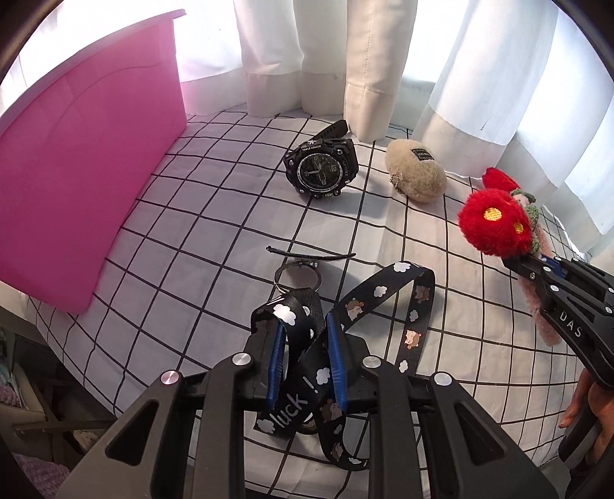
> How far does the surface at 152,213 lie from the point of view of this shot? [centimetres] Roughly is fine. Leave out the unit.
20
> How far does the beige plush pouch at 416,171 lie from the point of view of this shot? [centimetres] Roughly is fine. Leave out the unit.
19
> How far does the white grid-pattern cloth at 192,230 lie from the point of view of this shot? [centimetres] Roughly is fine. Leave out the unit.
20
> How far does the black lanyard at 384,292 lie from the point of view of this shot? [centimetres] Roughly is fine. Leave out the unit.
15
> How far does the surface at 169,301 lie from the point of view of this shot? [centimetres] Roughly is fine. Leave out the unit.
16
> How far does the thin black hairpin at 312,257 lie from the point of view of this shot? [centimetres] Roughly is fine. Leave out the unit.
19
